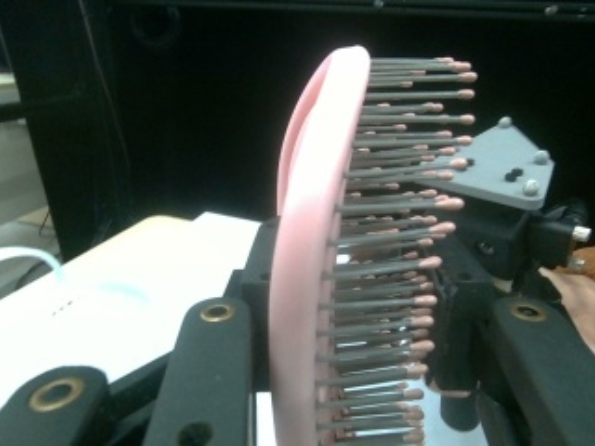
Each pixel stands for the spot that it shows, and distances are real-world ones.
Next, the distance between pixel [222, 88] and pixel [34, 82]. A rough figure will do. Just about 0.5 m.
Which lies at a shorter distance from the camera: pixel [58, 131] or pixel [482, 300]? Closer: pixel [482, 300]
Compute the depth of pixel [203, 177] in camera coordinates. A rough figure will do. About 1.5 m from the camera.
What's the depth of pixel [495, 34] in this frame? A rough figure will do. Around 1.0 m.
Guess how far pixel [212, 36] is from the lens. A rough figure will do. About 1.3 m from the camera.
